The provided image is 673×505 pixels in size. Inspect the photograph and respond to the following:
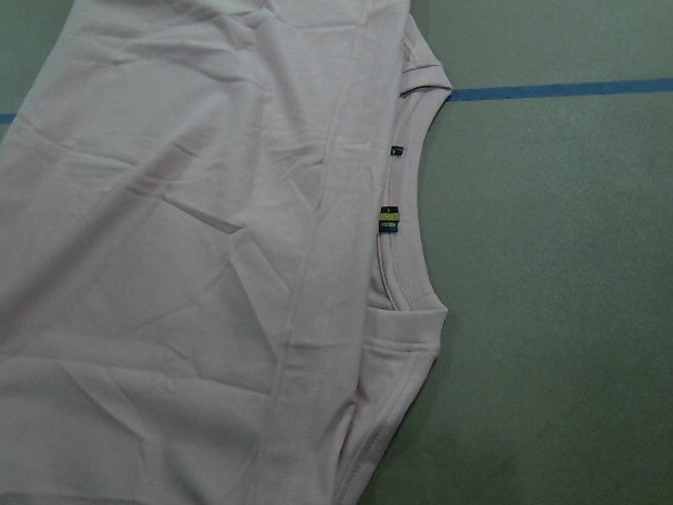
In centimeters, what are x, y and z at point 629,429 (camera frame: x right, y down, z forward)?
(12.9, 7.8, 22.0)

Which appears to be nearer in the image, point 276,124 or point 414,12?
point 276,124

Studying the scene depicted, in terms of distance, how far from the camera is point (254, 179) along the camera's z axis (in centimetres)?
32.3

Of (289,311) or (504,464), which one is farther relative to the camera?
(289,311)

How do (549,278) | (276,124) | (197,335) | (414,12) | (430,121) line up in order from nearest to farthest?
(549,278), (197,335), (430,121), (276,124), (414,12)

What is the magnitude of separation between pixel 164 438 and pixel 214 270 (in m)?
0.095

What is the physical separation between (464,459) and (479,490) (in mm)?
14

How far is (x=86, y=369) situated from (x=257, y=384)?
10.2cm

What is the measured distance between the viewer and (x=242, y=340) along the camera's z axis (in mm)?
273

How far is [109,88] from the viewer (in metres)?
0.394

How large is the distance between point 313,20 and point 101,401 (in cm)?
30.5

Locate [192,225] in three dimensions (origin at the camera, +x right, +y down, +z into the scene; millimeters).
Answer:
(-90, -17, 316)

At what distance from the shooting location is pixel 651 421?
0.220m

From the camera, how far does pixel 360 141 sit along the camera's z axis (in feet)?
1.051

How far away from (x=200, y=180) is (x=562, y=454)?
0.258m

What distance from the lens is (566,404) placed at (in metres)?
0.229

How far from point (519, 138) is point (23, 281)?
322 mm

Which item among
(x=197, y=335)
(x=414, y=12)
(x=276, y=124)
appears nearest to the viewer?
(x=197, y=335)

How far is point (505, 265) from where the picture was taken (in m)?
0.266

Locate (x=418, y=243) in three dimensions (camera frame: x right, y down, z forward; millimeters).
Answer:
(46, -5, 282)

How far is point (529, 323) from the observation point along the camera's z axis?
249 millimetres

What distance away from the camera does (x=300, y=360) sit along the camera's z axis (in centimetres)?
26.2
